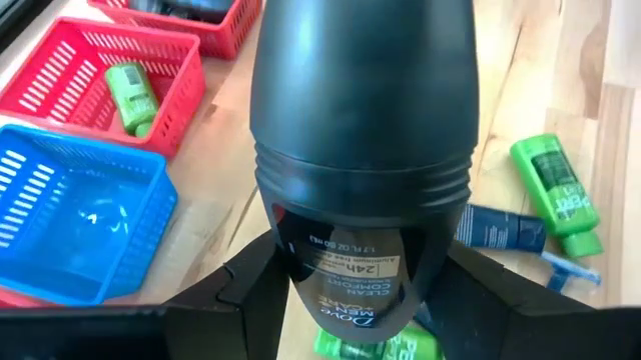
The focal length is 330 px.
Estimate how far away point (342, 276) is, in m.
0.079
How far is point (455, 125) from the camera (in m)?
0.063
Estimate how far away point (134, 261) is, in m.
0.238
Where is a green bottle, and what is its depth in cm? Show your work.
Location: (130, 94)
Edge pixels: (116, 105), (153, 92)
Apparent size = √((153 − 116)² + (105 − 92)²) = 39 px
Actual size ≈ 3.6 cm
Distance from the camera = focal length × actual size / apparent size = 330 × 3.6 / 39 = 30.5 cm
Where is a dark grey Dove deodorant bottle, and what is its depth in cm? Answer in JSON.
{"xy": [362, 150], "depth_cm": 6.1}
